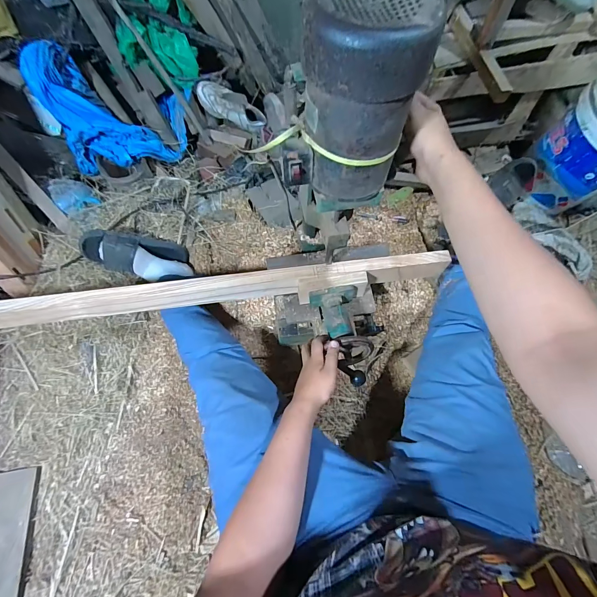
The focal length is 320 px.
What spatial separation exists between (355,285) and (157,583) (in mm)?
770

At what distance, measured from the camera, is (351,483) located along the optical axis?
0.459 meters

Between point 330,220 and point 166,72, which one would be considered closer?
point 330,220

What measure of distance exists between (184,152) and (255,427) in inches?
39.32

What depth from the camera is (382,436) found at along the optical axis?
764mm

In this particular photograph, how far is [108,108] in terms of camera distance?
1093 mm

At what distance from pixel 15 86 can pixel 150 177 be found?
44.2cm

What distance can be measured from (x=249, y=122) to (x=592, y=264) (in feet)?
4.034

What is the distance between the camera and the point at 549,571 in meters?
0.220

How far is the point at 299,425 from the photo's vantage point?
49.6 cm

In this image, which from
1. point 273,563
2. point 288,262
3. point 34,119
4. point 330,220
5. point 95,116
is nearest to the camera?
point 273,563

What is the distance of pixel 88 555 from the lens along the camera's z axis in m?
0.723

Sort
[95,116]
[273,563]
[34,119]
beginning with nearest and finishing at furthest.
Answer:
[273,563]
[95,116]
[34,119]

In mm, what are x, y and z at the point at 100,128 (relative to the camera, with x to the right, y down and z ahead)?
(-625, -535, 1019)

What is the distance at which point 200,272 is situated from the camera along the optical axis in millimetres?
1013

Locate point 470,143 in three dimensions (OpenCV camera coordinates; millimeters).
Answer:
(631, -569, 1192)

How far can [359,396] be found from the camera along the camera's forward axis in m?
0.855

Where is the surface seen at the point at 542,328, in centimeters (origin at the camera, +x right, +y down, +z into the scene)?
(22.3, 2.8, 29.5)

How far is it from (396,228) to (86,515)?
111.3 centimetres

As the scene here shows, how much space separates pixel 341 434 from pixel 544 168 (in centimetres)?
104.8

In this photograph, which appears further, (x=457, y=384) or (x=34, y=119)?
(x=34, y=119)

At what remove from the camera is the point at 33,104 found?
108.4cm

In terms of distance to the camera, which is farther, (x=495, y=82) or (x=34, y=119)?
(x=34, y=119)
